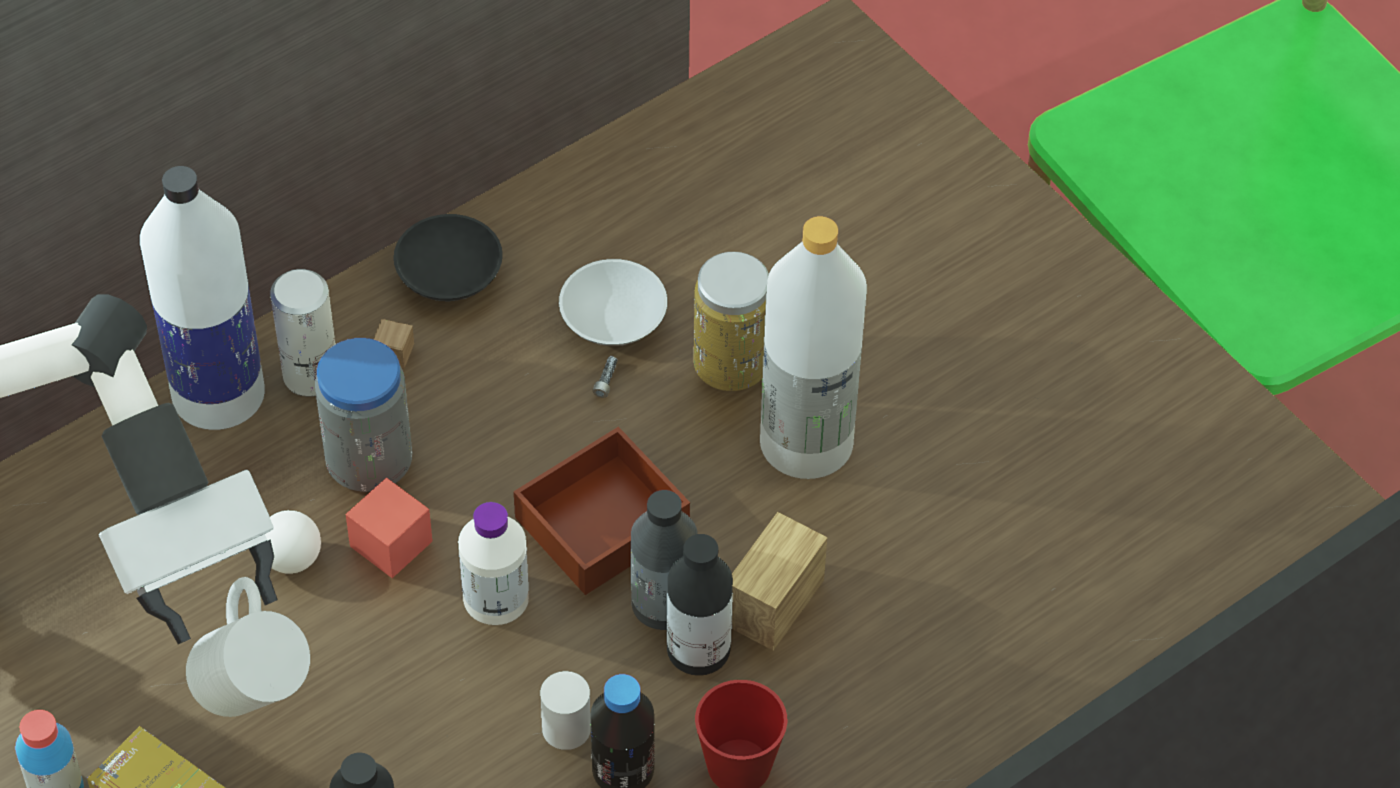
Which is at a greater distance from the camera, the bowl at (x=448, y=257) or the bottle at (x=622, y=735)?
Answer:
bowl
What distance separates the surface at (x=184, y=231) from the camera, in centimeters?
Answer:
282
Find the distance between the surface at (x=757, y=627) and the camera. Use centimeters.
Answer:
287
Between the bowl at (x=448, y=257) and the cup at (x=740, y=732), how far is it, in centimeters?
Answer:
61
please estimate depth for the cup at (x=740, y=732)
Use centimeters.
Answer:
282
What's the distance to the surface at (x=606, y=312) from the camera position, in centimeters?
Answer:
311
